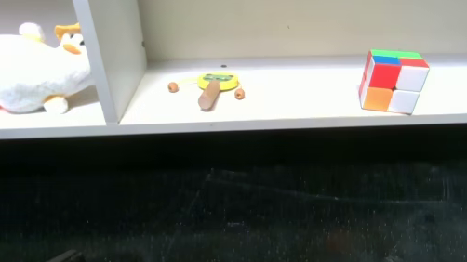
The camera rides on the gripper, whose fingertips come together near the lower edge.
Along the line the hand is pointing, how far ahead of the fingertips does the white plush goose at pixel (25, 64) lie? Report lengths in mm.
220 millimeters more.
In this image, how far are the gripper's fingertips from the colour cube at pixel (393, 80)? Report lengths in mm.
That's about 268 millimeters.
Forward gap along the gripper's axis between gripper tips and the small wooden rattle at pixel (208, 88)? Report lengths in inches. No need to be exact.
Something like 11 inches.
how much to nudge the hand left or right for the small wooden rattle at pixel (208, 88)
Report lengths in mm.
Roughly 33 millimeters left for the small wooden rattle at pixel (208, 88).
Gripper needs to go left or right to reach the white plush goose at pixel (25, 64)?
I'm going with left.
